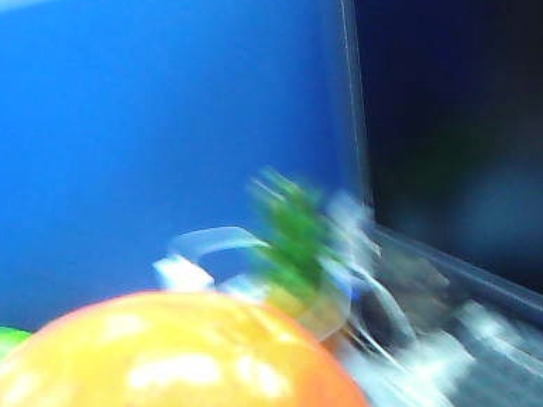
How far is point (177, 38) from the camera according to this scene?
26.63 inches

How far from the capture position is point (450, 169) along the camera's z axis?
492 millimetres

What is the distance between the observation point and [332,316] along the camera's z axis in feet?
2.174

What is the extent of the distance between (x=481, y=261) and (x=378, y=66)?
6.67 inches

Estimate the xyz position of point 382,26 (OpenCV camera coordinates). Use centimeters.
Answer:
(8.2, -13.2, 49.8)

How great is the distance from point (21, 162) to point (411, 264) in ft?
1.309

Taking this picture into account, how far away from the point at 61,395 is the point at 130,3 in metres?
0.615

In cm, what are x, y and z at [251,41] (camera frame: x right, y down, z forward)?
(-2.3, -17.8, 72.4)

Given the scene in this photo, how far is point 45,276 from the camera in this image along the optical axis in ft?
2.160

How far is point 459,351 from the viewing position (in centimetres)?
62.0

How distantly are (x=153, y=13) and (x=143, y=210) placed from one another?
206 mm

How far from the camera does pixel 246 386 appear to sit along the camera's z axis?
0.081 meters

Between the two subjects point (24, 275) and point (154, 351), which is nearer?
point (154, 351)

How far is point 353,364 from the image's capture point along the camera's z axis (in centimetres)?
66.9

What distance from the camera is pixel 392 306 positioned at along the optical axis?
66.9 centimetres

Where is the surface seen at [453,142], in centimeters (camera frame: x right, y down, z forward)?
(13.1, -4.3, 48.1)

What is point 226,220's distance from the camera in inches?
30.27

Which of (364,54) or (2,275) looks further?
(2,275)

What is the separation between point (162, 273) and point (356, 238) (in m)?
0.229

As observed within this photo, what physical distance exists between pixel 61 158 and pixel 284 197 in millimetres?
227

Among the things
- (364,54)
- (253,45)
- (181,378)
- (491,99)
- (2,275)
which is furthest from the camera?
(253,45)

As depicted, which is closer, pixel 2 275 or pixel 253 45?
pixel 2 275

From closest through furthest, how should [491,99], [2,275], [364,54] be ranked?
[491,99], [364,54], [2,275]
